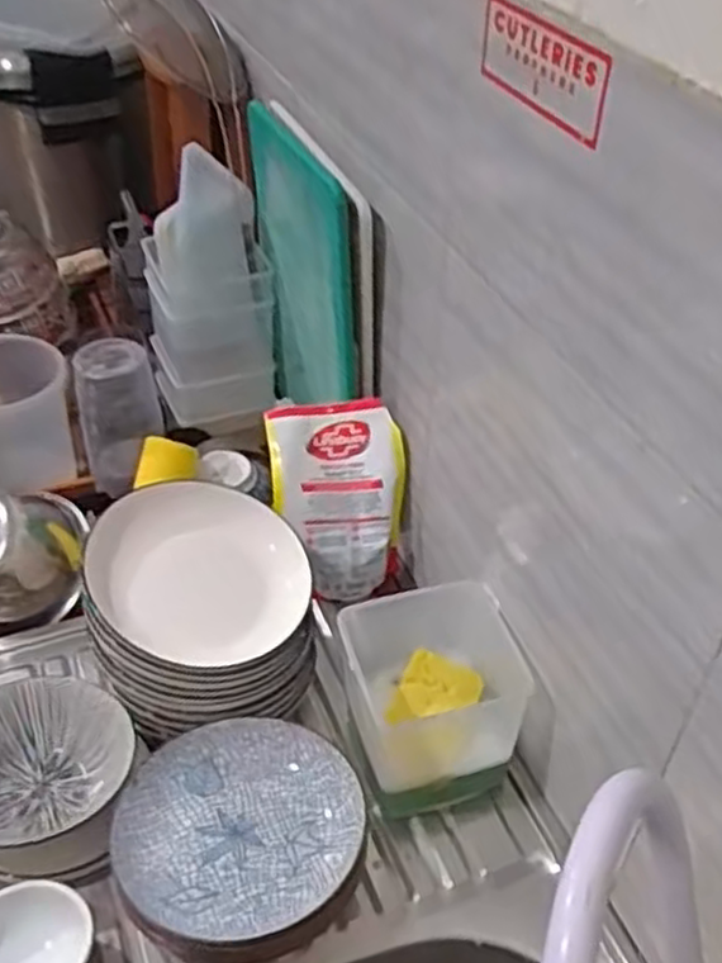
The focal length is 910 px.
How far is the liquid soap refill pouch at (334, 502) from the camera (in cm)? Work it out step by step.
Edge pixels: (329, 403), (352, 604)
True size ≈ 21.1 cm
Apparent size = √((352 - 329)² + (604 - 403)²) = 202 px
Distance = focal length × true size / apparent size = 910 × 21.1 / 202 = 95.1 cm
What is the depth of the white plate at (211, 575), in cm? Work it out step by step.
Edge pixels: (83, 579), (312, 579)
True size ≈ 20.3 cm
Apparent size = 312 - 83 = 229 px
Distance = focal length × true size / apparent size = 910 × 20.3 / 229 = 80.7 cm
